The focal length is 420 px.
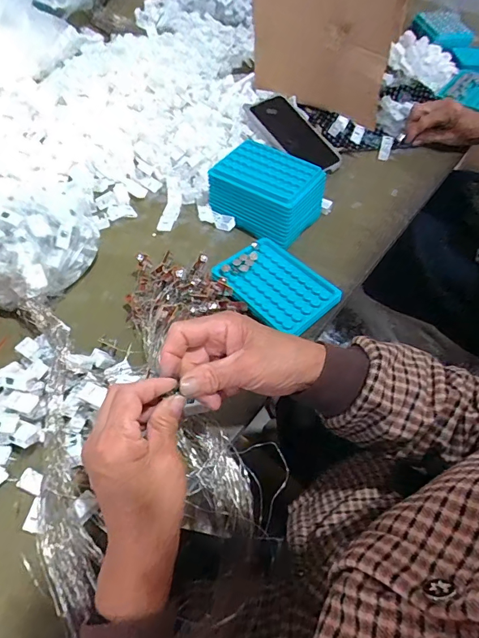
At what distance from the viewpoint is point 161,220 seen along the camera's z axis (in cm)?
57.5

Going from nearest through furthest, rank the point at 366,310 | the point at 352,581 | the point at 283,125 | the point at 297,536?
the point at 352,581 → the point at 297,536 → the point at 283,125 → the point at 366,310

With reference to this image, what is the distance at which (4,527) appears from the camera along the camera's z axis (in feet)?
1.170

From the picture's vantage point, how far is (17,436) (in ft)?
1.225

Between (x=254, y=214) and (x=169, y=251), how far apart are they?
0.403 ft

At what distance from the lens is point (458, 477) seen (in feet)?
0.922

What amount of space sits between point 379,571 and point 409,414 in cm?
15.2

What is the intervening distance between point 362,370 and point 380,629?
0.196m

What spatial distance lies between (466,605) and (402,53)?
0.891m

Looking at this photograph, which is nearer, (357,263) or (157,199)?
(357,263)

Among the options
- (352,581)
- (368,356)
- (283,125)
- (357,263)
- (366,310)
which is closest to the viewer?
(352,581)

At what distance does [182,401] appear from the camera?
32.8 cm

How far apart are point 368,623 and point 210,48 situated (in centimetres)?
95.9

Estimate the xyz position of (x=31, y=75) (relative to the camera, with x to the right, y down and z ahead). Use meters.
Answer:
(-0.387, -0.454, 0.774)

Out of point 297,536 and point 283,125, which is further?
point 283,125

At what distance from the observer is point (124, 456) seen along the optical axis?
0.897ft

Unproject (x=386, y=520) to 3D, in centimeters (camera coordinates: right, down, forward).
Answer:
(10.1, 13.8, 28.6)

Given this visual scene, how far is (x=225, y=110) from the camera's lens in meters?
0.697

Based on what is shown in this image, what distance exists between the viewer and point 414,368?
38.1cm

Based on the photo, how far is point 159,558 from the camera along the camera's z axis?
271mm

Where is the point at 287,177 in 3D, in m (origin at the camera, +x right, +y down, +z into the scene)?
(0.062, -0.183, 0.536)

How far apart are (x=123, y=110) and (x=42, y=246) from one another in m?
0.351

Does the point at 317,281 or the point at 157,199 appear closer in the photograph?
the point at 317,281
